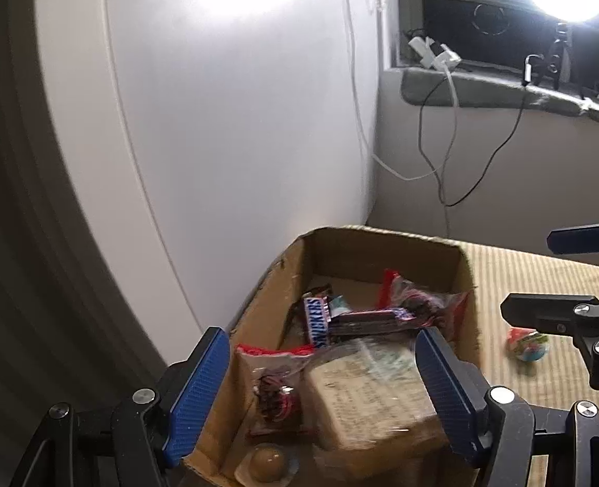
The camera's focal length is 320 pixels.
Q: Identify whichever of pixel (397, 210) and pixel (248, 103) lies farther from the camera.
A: pixel (397, 210)
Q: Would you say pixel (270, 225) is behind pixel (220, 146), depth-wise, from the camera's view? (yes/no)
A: yes
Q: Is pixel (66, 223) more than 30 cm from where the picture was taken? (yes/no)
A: no
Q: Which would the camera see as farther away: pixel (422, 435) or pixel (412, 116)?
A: pixel (412, 116)
